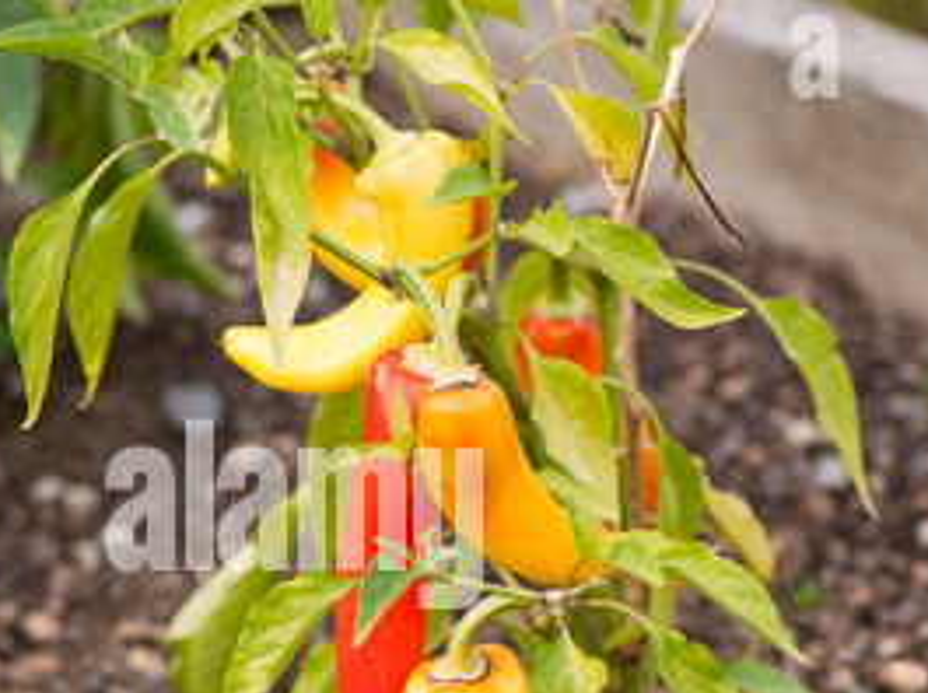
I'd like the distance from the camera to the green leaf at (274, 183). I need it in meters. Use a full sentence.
Seen from the camera, the green leaf at (274, 183) lies at a depth of 0.814 meters.
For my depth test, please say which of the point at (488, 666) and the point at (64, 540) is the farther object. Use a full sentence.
Of the point at (488, 666) and the point at (64, 540), the one sitting further away is the point at (64, 540).
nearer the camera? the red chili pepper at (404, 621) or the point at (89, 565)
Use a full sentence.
Of the two, the red chili pepper at (404, 621) and the point at (89, 565), the one nearest the camera is the red chili pepper at (404, 621).
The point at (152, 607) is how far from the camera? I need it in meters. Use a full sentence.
The camera depth at the point at (152, 607) is 1.233 meters.
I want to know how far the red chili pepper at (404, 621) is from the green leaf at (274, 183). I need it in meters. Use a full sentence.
The estimated distance from the green leaf at (274, 183) to the red chili pepper at (404, 621) is 0.144 meters.
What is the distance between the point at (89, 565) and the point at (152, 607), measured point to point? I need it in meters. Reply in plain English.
Straight-line distance, the point at (89, 565) to the point at (152, 607): 0.045 meters.
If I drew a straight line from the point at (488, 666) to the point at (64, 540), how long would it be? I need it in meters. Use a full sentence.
The vector from the point at (488, 666) to the point at (64, 540) has a length of 0.437 meters.
